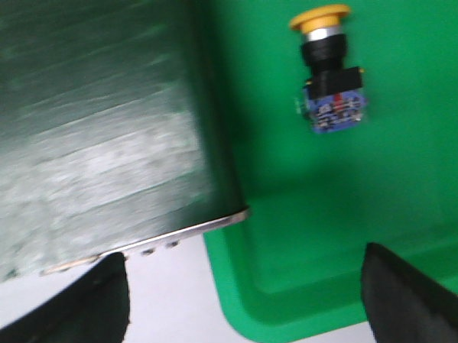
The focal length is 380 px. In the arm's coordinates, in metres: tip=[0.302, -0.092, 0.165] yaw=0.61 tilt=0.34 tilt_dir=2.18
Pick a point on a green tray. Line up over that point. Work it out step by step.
Green tray: at (400, 179)
Spot straight below the gripper: (249, 214)
Gap right in the picture ≈ 0.110 m
Gap up in the picture ≈ 0.022 m
Picture right, in the arm's axes = (cos(yaw), sin(yaw)) = (cos(0.61), sin(0.61)) = (0.820, 0.573)
Picture up, in the arm's axes = (-sin(yaw), cos(yaw)) = (-0.573, 0.820)
Move = gap right * picture right + gap up * picture up = 0.110 * (0.820, 0.573) + 0.022 * (-0.573, 0.820) = (0.078, 0.081) m
Goal = tip + move = (0.302, -0.092) + (0.078, 0.081) = (0.380, -0.011) m
Distance to move = sqrt(0.078^2 + 0.081^2) = 0.112 m
Lined up before moving (within 0.02 m)? 0.112 >= 0.02, so no
